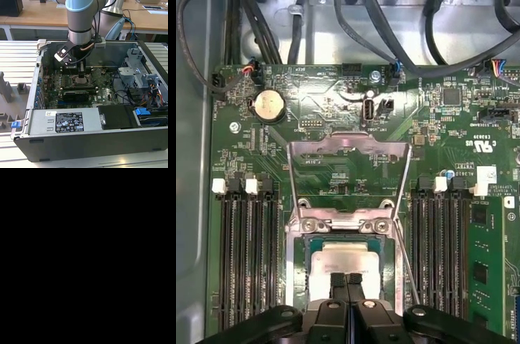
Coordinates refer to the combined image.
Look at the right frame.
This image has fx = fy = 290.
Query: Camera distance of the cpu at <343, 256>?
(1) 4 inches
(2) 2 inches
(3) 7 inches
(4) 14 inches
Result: (3)
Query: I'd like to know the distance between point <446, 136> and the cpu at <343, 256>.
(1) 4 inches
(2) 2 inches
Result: (1)
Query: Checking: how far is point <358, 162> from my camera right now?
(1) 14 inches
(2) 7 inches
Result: (2)
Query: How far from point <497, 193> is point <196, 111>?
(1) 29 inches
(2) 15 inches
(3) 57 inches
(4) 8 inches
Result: (4)
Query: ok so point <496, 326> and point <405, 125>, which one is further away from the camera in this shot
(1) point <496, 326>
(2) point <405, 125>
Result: (2)
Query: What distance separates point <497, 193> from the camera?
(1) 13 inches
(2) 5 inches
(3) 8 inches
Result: (3)
